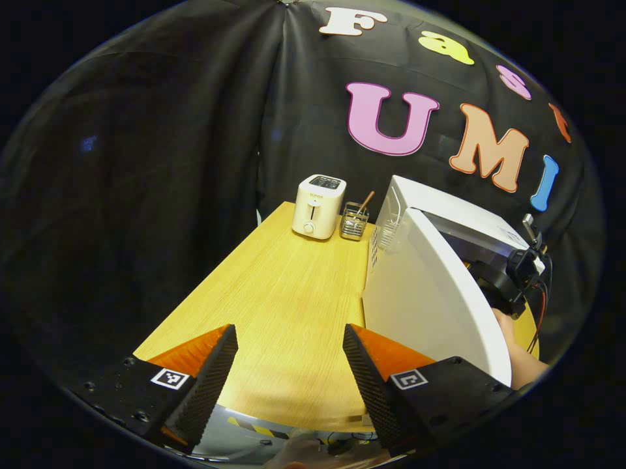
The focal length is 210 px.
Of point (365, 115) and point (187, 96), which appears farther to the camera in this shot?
point (365, 115)

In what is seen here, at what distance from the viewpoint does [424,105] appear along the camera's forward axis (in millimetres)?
499

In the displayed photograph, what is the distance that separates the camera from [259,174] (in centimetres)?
78.5

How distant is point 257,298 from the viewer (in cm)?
36.5

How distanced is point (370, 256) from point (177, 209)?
1.713 ft

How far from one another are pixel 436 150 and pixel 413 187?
1.056ft

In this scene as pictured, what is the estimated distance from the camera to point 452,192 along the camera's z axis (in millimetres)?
632

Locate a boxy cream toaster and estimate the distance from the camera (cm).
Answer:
(318, 206), 54.2 cm

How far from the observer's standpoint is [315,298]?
40.0 cm

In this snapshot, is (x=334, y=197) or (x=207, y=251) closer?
(x=334, y=197)

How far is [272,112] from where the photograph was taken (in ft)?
2.107

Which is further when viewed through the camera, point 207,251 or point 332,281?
point 207,251

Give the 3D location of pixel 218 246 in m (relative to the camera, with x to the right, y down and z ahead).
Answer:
(-0.342, 0.049, 0.698)

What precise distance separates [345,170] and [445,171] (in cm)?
38.0

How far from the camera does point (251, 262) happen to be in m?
0.451

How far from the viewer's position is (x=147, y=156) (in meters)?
0.314

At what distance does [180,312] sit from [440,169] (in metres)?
0.865

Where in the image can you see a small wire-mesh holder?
(353,221)

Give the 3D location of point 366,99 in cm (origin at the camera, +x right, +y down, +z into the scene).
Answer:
(20.3, -53.3, 56.9)
